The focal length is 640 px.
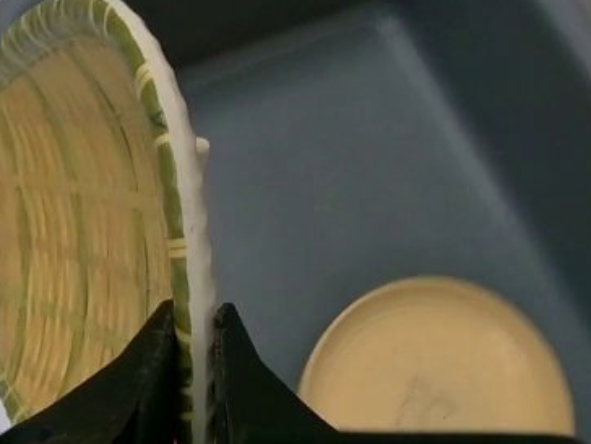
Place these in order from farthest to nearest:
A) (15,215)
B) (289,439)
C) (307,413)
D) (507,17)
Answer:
(507,17), (15,215), (307,413), (289,439)

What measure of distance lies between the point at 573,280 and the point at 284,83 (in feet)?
0.925

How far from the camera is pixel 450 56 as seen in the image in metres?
0.541

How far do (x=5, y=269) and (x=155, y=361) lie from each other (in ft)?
0.565

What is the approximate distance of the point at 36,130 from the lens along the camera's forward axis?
0.681 ft

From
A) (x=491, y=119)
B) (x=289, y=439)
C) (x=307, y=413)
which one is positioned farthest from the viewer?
(x=491, y=119)

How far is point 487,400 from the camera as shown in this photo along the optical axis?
0.485 m

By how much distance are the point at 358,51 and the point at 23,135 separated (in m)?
0.407

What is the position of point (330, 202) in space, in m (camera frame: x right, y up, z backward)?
(0.027, 0.016, -0.530)

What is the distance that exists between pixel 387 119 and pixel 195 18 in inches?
7.34

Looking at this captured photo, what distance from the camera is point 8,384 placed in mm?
238

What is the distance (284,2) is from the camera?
51.4 centimetres

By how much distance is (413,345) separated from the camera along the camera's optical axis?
48.6cm

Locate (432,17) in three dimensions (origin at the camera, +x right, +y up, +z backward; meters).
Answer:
(0.112, 0.168, -0.542)

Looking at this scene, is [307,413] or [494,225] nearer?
[307,413]

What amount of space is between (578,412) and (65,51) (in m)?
0.483

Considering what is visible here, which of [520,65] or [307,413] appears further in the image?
[520,65]

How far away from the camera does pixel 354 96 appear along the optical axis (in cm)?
56.1

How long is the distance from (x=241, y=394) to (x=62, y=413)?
0.081 ft

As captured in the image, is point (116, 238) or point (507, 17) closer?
point (116, 238)

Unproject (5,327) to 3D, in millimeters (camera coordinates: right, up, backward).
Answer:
(-118, -43, -248)

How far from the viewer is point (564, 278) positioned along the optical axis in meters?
0.530

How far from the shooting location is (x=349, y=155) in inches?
21.46
